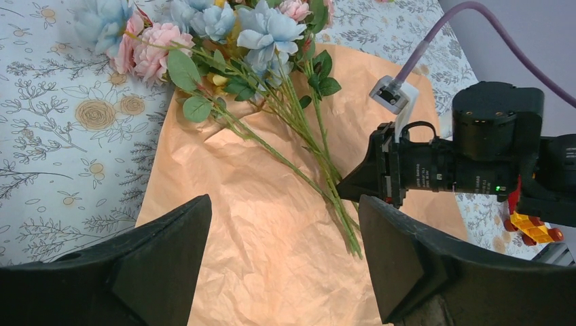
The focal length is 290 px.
The Euclidean distance from the gripper fingertips to the paper at (x=282, y=278) is 25.4 centimetres.
